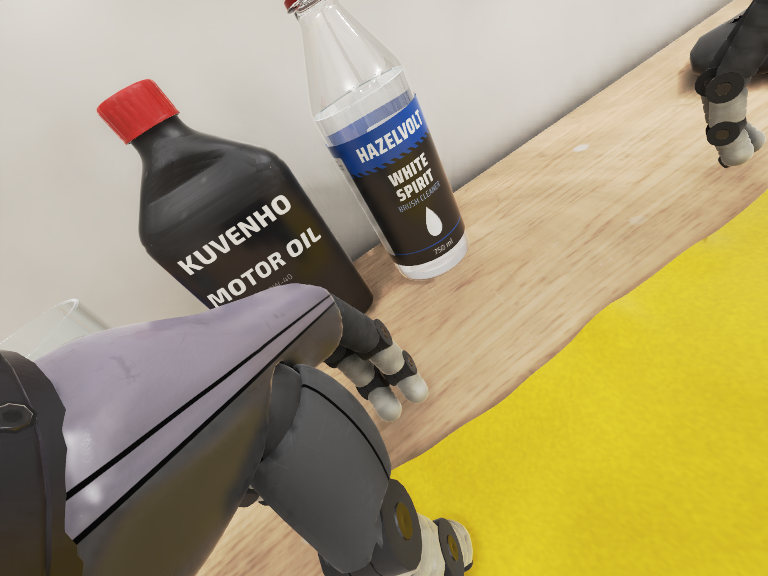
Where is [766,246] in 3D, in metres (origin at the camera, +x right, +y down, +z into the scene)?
(0.210, -0.023, 0.182)

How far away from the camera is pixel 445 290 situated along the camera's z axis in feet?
0.946

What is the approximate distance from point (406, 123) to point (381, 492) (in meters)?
0.221

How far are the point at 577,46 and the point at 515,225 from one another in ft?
0.901

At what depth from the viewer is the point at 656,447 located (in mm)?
142

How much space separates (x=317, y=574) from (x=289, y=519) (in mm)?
144

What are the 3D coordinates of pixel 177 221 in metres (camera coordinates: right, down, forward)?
(-0.137, -0.044, 0.220)

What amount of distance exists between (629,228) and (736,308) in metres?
0.096

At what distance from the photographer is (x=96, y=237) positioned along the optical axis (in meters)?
0.306

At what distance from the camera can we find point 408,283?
0.319 metres

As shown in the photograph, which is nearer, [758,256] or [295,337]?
[295,337]

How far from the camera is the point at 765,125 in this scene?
25.7 centimetres

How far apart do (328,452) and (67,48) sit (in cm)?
35.8

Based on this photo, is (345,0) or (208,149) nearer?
(208,149)

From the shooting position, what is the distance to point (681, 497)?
128 millimetres

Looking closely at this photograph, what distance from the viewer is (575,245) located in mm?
258

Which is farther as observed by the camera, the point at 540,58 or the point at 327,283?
the point at 540,58

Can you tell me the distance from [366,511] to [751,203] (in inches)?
11.78

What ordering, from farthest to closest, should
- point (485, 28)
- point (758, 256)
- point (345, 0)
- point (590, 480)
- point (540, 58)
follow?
point (540, 58)
point (485, 28)
point (345, 0)
point (758, 256)
point (590, 480)

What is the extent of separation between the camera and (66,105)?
26.1cm

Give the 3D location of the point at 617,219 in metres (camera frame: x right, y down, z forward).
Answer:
(0.181, -0.053, 0.257)

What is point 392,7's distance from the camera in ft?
1.026

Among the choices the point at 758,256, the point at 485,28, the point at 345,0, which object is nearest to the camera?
the point at 758,256
